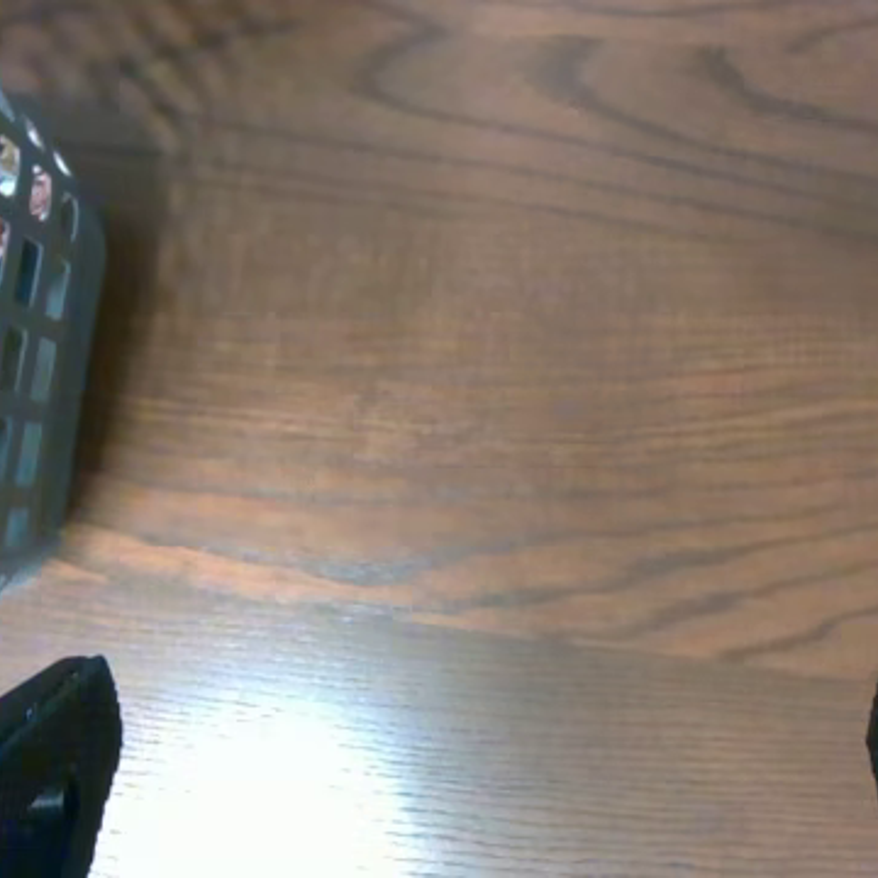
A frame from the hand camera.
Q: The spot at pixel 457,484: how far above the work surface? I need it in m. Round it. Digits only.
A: 0.00
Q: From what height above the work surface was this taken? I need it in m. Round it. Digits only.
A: 0.36
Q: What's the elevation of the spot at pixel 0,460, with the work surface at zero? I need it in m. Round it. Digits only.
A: 0.07
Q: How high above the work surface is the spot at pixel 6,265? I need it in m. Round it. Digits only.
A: 0.08
